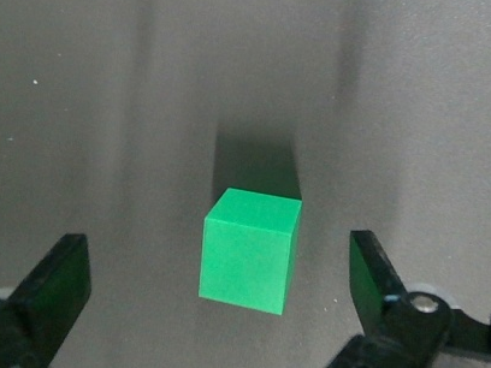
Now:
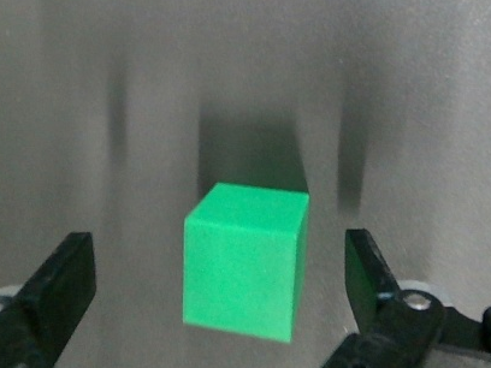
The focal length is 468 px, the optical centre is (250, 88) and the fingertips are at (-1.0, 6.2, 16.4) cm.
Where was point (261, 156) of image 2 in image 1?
[265, 168]
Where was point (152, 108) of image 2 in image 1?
[177, 124]
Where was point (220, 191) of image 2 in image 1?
[232, 195]
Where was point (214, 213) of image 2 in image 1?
[227, 213]
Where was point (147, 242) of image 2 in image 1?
[167, 233]
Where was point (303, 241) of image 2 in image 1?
[296, 237]
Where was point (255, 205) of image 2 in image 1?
[259, 207]
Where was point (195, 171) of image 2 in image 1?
[210, 177]
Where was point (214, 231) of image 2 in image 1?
[227, 228]
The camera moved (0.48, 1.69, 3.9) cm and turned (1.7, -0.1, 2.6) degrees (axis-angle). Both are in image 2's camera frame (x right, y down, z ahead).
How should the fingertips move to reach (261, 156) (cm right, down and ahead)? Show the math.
Match in image 1: (265, 168)
Lens distortion: small
With the camera's turn undone = (265, 168) rotated by (-1.7, 0.1, -2.6) degrees = (270, 182)
Shift in y = 182 − 156 = 26 px
Pixels from centre = 182 − 88 = 94 px
Depth = (focal length × move down − pixels from centre × move ahead) ÷ shift = (468 × 1.69 − 94 × 3.9) ÷ 26 = (790.92 − 366.6) ÷ 26 = 424.32 ÷ 26 = 16.3 cm
Right of the camera = (x − centre x) × depth ÷ focal length = (261 − 250) × 16.3 ÷ 468 = 0.4 cm
Down from the camera = (y − centre y) × depth ÷ focal length = (156 − 88) × 16.3 ÷ 468 = 2.4 cm
Offset = (right, down, depth) − fingertips = (0.4, 2.4, 16.3) − (-1.0, 6.2, 16.4) = (1.4, -3.8, -0.1) cm
Between the fingers? no
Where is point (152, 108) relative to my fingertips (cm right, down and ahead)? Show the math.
Match in image 1: (177, 124)
Lens distortion: small
With the camera's turn undone = (177, 124) rotated by (-1.7, 0.1, -2.6) degrees = (180, 141)
Shift in y = 141 − 108 = 33 px
Pixels from centre = 141 − 88 = 53 px
Depth = (focal length × move down − pixels from centre × move ahead) ÷ shift = (468 × 1.69 − 53 × 3.9) ÷ 33 = (790.92 − 206.7) ÷ 33 = 584.22 ÷ 33 = 17.7 cm
Right of the camera = (x − centre x) × depth ÷ focal length = (152 − 250) × 17.7 ÷ 468 = -3.7 cm
Down from the camera = (y − centre y) × depth ÷ focal length = (108 − 88) × 17.7 ÷ 468 = 0.8 cm
Offset = (right, down, depth) − fingertips = (-3.7, 0.8, 17.7) − (-1.0, 6.2, 16.4) = (-2.7, -5.4, 1.3) cm
Between the fingers? no
